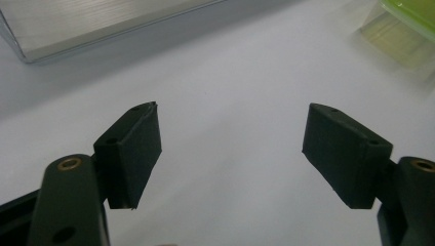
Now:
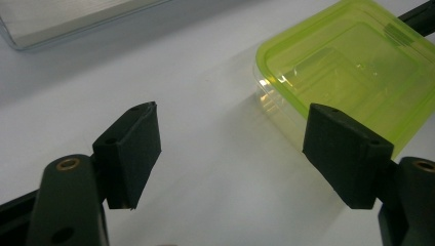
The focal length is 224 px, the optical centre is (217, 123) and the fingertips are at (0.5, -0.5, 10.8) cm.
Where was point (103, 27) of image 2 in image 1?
[109, 41]
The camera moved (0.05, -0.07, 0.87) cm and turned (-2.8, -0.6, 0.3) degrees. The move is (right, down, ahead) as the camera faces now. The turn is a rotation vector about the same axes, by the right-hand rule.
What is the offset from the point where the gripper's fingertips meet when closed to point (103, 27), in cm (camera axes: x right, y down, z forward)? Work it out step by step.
In image 1: (109, 41)
Lens distortion: small
With the camera's turn undone = (109, 41) rotated by (2.8, 0.6, -0.3) degrees = (109, 29)
Parallax in x = 109 − 103 = 6 px, too small to triangulate
Estimated depth ≈ 20.7 cm
Right of the camera ≈ -10.7 cm
Down from the camera ≈ -9.0 cm
From the fingertips = (right, down, depth) − fingertips = (-10.7, -9.0, 20.7) − (0.5, -0.5, 10.8) = (-11.2, -8.5, 9.9) cm
If I closed now, would that point be between the fingertips? no
